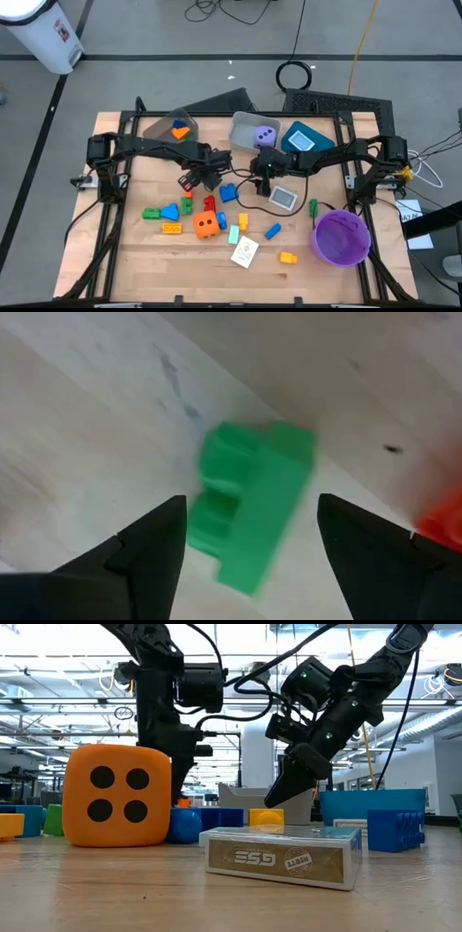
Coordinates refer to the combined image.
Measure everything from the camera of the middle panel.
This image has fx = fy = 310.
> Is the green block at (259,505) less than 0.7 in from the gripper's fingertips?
Yes.
